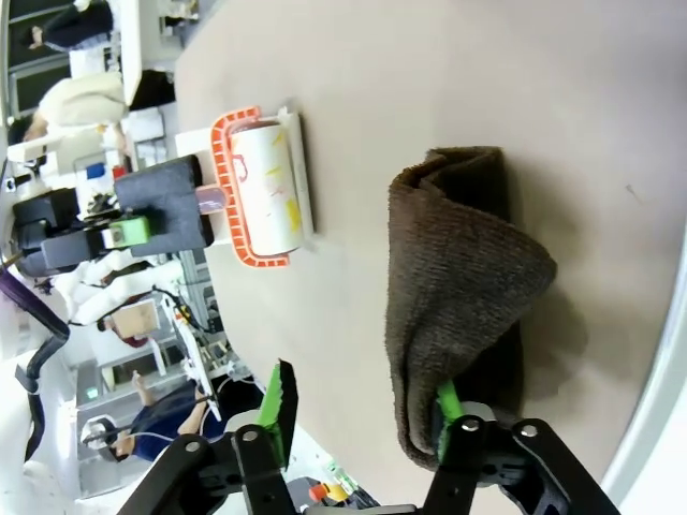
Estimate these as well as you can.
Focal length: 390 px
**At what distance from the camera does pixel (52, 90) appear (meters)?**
about 1.467 m

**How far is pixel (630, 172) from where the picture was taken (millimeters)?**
about 120 mm

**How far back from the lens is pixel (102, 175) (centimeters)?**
about 399.4 cm

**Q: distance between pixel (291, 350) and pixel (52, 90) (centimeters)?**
about 201.0 cm

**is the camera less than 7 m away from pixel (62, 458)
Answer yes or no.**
yes

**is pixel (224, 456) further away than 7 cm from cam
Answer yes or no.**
yes

